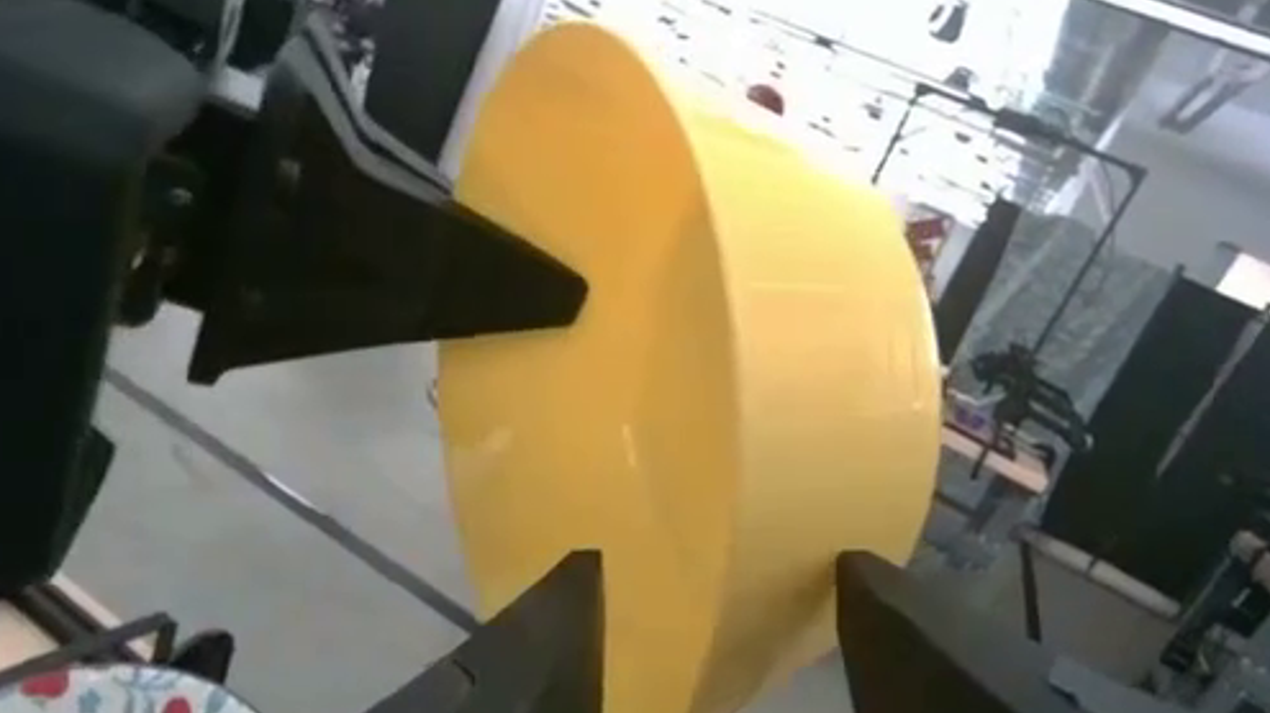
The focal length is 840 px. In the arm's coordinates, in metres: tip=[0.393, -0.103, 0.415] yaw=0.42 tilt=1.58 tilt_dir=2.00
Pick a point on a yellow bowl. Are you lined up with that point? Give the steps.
Yellow bowl: at (699, 434)
Spot straight below the gripper: (723, 579)
Gap right in the image ~ -0.001 m
Gap up in the image ~ 0.053 m
Image right, in the arm's axes = (cos(yaw), sin(yaw)) = (cos(0.42), sin(0.42)) = (0.913, 0.408)
Image up, in the arm's axes = (-sin(yaw), cos(yaw)) = (-0.408, 0.913)
Move = gap right * image right + gap up * image up = -0.001 * (0.913, 0.408) + 0.053 * (-0.408, 0.913) = (-0.023, 0.048) m
Goal = tip + move = (0.393, -0.103) + (-0.023, 0.048) = (0.370, -0.055) m
Length of the move = sqrt((-0.023)**2 + 0.048**2) = 0.053 m
Lined up (within 0.02 m)? 0.053 >= 0.02, so no
